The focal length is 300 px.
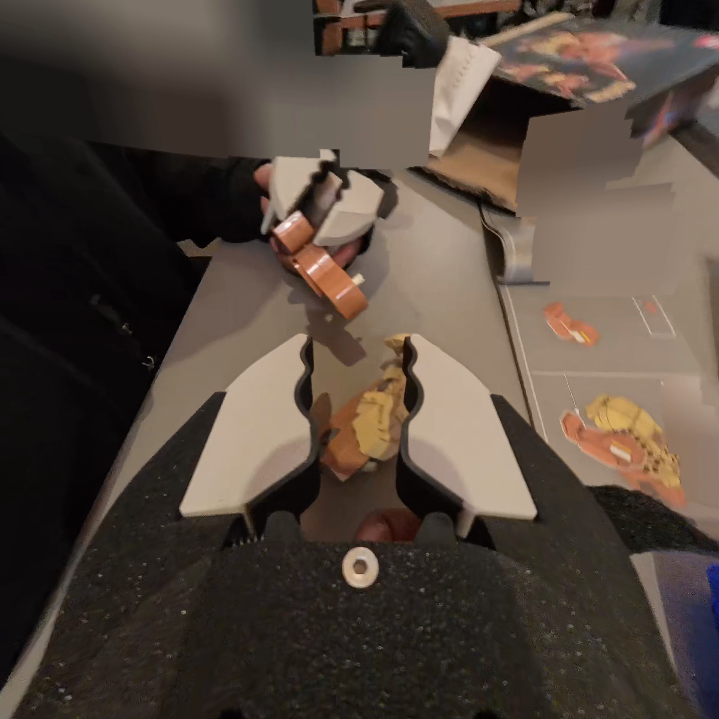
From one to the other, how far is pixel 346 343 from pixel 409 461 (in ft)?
0.643

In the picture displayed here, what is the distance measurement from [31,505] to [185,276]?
0.224 m

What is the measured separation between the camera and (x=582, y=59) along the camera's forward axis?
14.15 inches

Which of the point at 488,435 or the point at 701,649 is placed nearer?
the point at 488,435

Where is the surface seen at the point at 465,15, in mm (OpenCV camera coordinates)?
(488, -1586, 1393)

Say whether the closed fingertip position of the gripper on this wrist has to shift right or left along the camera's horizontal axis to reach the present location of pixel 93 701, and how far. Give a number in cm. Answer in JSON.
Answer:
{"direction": "left", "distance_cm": 3.2}

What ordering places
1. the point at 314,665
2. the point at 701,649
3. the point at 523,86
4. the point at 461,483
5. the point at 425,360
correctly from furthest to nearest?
1. the point at 523,86
2. the point at 701,649
3. the point at 425,360
4. the point at 461,483
5. the point at 314,665

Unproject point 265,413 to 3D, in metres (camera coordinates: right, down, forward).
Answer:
(-0.026, 0.015, 0.084)

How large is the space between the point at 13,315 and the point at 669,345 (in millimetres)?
434

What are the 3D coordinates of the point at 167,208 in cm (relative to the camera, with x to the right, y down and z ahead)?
(-21.1, -16.6, 33.1)

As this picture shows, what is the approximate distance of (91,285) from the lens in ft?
0.692

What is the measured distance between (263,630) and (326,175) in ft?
0.753

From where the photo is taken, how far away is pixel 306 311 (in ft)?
0.942

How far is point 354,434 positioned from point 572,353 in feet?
0.603

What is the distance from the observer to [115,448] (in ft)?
0.735

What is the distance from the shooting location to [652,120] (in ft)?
1.082

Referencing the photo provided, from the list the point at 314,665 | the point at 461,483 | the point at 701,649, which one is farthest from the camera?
the point at 701,649

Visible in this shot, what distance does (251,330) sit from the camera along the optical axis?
0.280 m

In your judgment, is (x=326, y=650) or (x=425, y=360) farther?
(x=425, y=360)

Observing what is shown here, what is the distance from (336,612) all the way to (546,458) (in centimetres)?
5.9

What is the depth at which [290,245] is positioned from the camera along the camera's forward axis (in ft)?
0.519

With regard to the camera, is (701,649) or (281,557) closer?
(281,557)

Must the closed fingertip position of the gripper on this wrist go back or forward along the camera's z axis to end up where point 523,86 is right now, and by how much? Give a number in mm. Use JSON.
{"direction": "forward", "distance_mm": 188}

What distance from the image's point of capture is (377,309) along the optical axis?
280 millimetres

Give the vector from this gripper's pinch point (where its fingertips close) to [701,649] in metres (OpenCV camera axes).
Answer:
(0.166, 0.150, 0.002)

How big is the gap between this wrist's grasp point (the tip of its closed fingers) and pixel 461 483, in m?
0.088

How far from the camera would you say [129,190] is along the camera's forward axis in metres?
0.266
